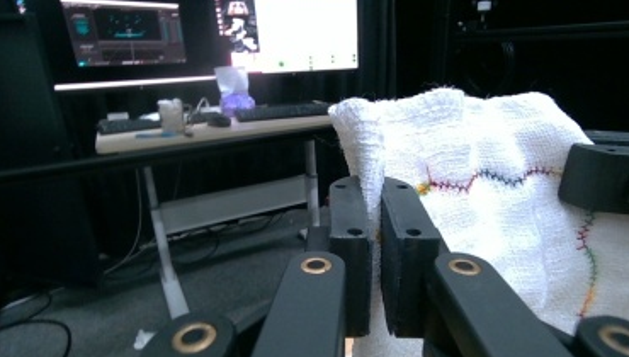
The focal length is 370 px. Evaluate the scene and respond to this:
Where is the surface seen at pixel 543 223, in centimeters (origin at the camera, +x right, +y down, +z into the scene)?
(8.6, 1.7, 13.4)

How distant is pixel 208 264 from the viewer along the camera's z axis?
6.106 feet

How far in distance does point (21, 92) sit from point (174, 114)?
53.5cm

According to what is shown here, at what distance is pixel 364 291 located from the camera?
3.12 inches

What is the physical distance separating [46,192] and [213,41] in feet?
2.845

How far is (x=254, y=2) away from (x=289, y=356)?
1676mm

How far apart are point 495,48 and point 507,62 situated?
0.262 ft

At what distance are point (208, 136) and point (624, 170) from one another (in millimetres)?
1166

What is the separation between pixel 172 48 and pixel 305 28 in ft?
1.808

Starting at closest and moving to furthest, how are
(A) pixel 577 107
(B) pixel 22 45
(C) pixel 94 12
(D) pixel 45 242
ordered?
(A) pixel 577 107, (B) pixel 22 45, (C) pixel 94 12, (D) pixel 45 242

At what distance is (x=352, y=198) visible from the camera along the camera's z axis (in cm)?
9.4

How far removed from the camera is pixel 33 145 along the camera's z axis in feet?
4.363

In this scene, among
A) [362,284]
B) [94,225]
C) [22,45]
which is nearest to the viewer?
[362,284]

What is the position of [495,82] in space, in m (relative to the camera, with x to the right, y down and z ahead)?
(0.676, -0.358, 1.349)

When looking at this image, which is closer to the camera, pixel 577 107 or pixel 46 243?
pixel 577 107

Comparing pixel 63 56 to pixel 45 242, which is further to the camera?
pixel 45 242

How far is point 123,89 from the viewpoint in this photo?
1441 millimetres

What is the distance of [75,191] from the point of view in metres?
1.345

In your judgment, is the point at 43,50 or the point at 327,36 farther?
the point at 327,36

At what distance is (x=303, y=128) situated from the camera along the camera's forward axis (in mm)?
1247

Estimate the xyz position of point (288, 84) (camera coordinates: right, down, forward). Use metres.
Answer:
(-0.128, -0.465, 1.847)

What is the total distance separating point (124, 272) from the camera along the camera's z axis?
1826 mm

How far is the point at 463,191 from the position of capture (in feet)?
0.420
